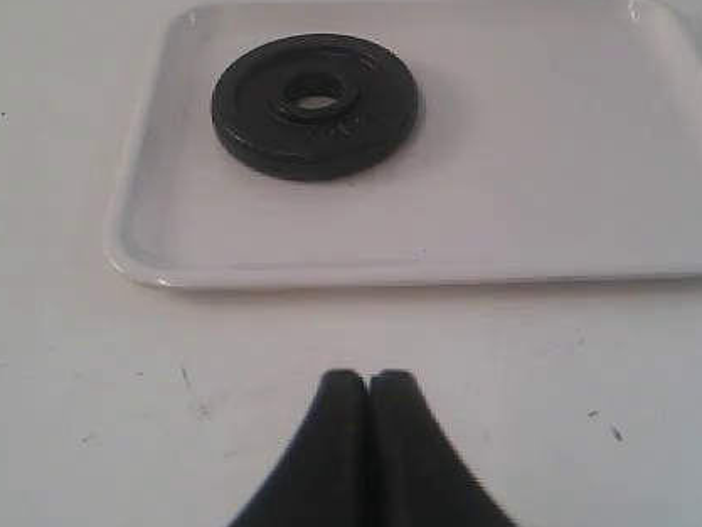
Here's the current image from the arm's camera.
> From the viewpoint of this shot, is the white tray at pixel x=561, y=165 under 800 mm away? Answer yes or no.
yes
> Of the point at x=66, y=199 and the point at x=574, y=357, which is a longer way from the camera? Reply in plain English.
Of the two, the point at x=66, y=199 and the point at x=574, y=357, the farther is the point at x=66, y=199.
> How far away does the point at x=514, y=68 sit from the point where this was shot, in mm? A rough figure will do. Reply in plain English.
The z-distance from the camera to the point at x=514, y=68 is 393 mm.
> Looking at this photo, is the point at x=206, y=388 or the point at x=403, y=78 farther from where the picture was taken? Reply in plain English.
Of the point at x=206, y=388 and the point at x=403, y=78, the one farther from the camera is the point at x=403, y=78.
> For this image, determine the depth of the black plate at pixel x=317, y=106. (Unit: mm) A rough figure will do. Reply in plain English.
Seen from the camera, the black plate at pixel x=317, y=106 lies at a depth of 365 mm.
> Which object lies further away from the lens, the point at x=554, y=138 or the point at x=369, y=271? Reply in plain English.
Checking the point at x=554, y=138 against the point at x=369, y=271, the farther from the camera turns out to be the point at x=554, y=138.
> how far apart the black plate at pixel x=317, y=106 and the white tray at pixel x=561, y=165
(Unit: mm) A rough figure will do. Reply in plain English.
The vector from the black plate at pixel x=317, y=106 to the white tray at pixel x=561, y=165 has a length of 109 mm.
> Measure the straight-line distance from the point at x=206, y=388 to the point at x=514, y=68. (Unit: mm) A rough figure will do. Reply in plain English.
The Euclidean distance from the point at x=206, y=388 to the point at x=514, y=68 measures 221 mm.
